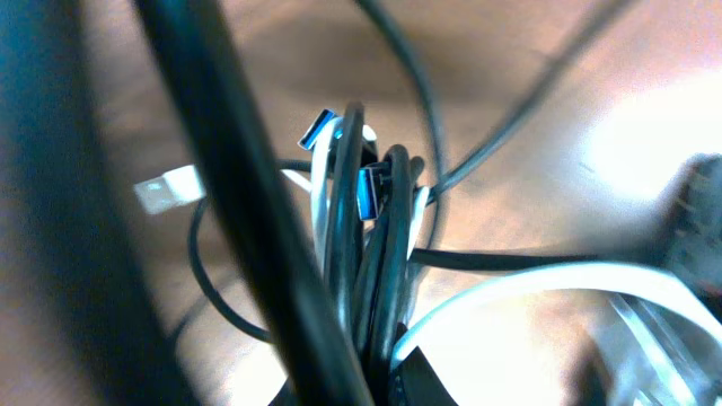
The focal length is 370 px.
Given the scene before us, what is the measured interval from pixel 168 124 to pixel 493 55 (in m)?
0.297

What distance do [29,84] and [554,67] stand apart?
44.6 cm

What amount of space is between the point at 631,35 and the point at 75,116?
21.60 inches

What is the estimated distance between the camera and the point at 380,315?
0.233 feet

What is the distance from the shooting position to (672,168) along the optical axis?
0.379 metres

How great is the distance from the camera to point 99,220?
238mm

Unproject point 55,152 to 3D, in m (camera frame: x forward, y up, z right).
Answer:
(0.241, 0.035, -0.206)

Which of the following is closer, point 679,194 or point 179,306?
point 179,306

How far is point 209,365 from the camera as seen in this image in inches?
9.23

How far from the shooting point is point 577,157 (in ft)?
1.152

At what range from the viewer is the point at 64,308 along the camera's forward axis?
22.2 cm

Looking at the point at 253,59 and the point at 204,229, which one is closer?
the point at 204,229

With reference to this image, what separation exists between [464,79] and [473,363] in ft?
0.807

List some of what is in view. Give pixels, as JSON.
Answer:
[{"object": "cables", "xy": [378, 259]}]

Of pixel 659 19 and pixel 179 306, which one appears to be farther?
pixel 659 19

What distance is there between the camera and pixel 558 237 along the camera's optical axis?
0.324 m

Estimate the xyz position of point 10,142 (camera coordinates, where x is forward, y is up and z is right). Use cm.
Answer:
(23.6, 4.1, -23.0)

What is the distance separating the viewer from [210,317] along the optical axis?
0.791ft
